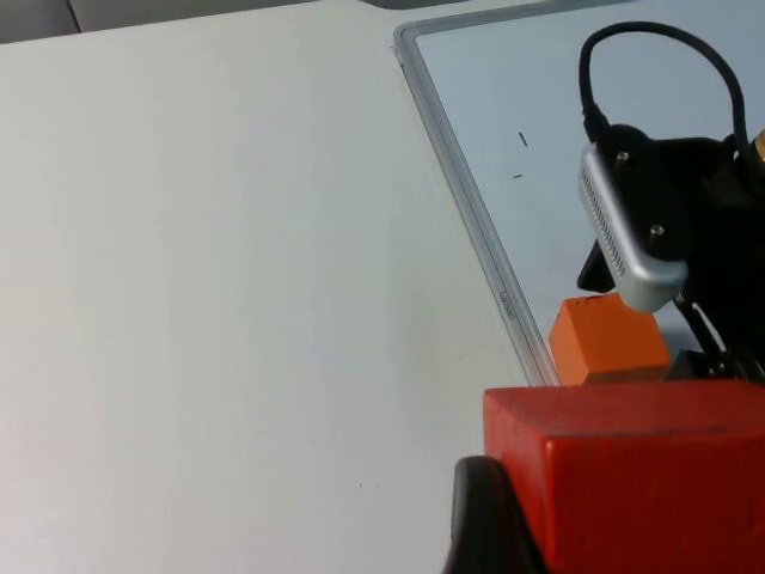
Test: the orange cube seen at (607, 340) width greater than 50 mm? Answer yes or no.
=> Yes
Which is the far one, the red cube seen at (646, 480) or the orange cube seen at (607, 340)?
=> The orange cube
